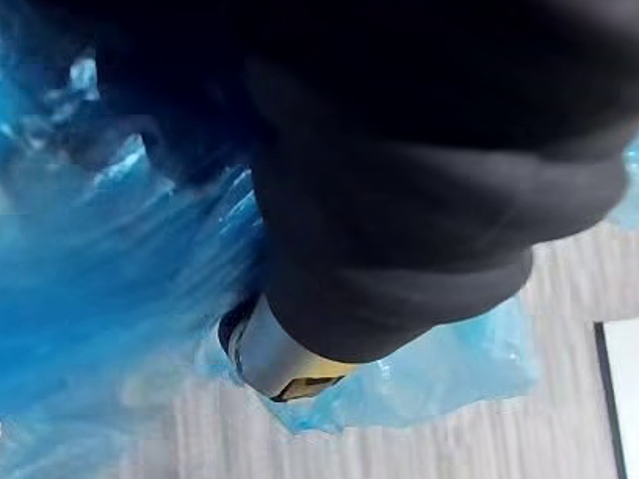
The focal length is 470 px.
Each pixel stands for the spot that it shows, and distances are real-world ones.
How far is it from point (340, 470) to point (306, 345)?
3.132ft

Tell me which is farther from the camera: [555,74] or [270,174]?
[270,174]

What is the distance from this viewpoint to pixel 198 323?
0.117 meters

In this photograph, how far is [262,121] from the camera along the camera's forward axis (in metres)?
0.085

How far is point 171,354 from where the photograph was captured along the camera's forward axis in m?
0.123

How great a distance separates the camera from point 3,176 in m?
0.100

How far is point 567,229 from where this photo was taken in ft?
0.241

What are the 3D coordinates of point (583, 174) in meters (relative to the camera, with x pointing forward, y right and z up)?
(0.066, 0.034, 0.008)

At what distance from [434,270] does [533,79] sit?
0.030 m

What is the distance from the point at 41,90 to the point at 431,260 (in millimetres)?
81

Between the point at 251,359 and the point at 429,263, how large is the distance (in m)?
0.051

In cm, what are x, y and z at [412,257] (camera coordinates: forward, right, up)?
(7.3, 1.4, -0.3)

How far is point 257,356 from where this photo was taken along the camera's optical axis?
103 mm

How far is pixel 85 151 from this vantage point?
0.325 feet

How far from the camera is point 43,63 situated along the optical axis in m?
0.092

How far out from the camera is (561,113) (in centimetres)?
5.6

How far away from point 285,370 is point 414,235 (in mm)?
48

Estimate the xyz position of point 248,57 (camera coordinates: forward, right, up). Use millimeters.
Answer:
(67, -10, 24)

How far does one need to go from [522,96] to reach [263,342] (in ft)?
0.220

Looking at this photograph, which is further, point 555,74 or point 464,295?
point 464,295
